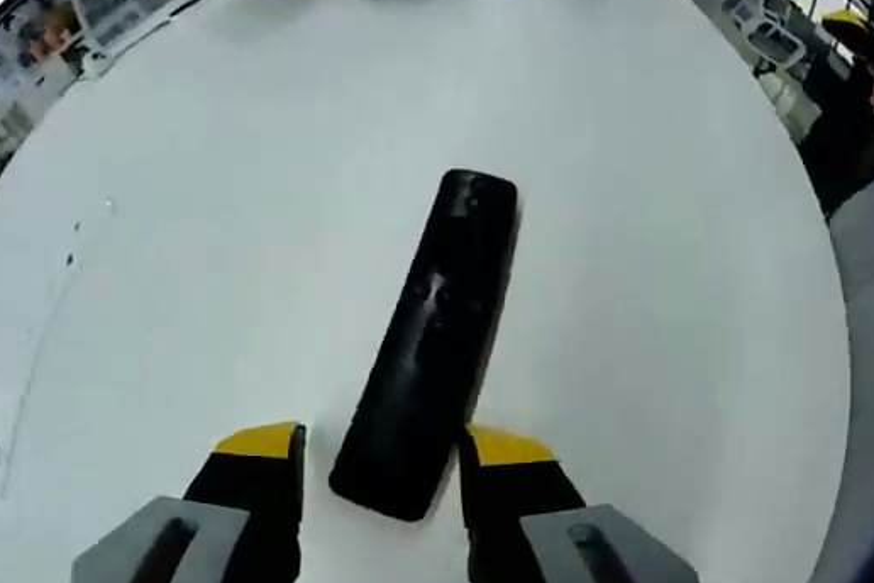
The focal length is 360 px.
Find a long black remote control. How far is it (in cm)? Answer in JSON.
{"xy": [409, 421], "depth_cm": 11.5}
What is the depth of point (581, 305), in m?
0.139
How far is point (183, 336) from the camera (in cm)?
15.7
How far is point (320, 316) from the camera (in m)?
0.154
